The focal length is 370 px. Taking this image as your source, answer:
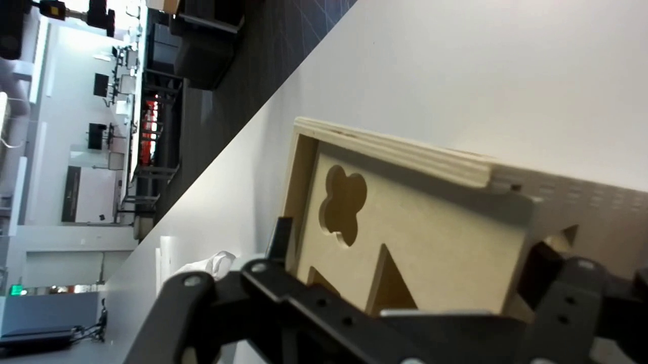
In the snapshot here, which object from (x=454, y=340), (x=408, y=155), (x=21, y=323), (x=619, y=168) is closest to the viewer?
(x=454, y=340)

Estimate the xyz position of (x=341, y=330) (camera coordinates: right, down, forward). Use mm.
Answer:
(3, 32, 82)

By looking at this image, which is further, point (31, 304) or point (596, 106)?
point (31, 304)

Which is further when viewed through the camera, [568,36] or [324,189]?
[568,36]

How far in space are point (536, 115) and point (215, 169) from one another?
79.8 centimetres

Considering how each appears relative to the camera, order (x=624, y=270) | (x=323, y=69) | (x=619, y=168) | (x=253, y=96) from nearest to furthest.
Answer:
(x=624, y=270) → (x=619, y=168) → (x=323, y=69) → (x=253, y=96)

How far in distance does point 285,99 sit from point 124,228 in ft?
22.243

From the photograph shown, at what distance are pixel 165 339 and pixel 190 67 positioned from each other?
423.1 cm

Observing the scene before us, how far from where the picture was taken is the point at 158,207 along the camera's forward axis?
6.343 metres

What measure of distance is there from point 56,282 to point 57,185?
1.547 metres

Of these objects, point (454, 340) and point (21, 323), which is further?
point (21, 323)

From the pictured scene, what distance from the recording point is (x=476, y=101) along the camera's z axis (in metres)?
0.282

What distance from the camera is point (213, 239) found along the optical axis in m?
0.890

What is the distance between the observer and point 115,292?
9.341ft

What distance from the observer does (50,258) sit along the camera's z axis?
587.4 centimetres

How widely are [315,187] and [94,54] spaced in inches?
303.27

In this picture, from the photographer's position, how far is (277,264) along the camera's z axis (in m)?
0.120

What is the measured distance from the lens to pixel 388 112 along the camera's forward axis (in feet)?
1.207

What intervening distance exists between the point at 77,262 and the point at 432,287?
7276 millimetres

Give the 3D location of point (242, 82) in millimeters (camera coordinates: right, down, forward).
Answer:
(-790, -956, 3489)

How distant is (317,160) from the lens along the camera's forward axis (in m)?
0.194

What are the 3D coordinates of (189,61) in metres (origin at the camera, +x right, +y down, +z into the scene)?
(-1.391, -1.252, 3.781)

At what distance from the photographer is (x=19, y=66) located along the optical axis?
5902 millimetres
